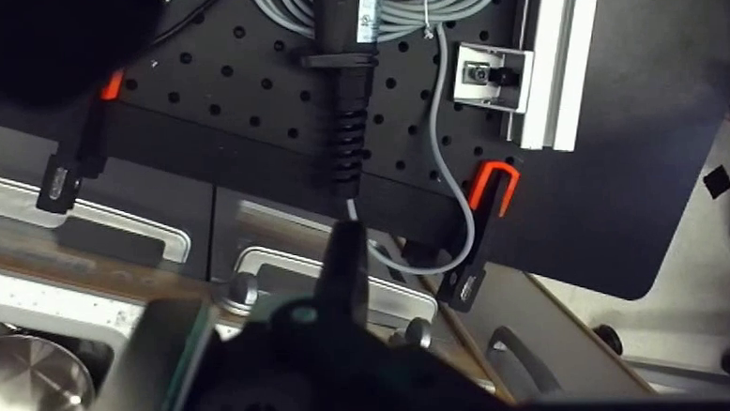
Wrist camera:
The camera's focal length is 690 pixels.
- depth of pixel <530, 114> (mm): 475
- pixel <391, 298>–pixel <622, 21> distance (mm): 432
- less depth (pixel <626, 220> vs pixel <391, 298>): pixel <626, 220>
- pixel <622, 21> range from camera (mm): 508
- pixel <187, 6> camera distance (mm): 461
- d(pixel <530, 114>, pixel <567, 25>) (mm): 66
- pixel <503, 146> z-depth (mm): 515
